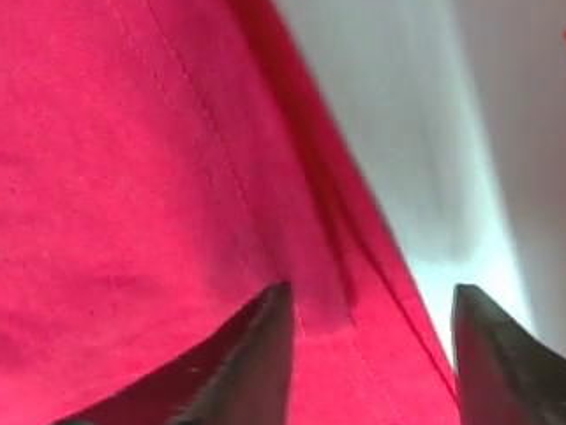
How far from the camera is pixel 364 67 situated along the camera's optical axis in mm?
142

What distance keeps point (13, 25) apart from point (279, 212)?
0.065 m

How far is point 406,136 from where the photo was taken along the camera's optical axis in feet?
0.482

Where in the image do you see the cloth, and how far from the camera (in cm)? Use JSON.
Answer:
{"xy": [11, 138], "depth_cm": 15.6}

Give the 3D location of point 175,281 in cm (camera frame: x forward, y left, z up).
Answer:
(17.0, 2.6, -1.7)

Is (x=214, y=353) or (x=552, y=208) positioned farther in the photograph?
(x=552, y=208)

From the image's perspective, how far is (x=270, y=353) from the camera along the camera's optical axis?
0.123 meters

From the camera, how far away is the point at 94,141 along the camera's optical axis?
155mm

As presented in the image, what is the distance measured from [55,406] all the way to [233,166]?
0.298 ft

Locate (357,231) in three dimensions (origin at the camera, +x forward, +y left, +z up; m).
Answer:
(0.157, -0.017, -0.005)

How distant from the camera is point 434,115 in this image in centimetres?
14.4

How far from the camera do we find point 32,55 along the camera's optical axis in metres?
0.148

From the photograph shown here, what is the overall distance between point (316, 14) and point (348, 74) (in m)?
0.013

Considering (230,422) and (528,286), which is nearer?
(230,422)

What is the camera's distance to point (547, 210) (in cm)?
15.0

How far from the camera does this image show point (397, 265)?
16.0cm

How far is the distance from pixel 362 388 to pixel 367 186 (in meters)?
0.058
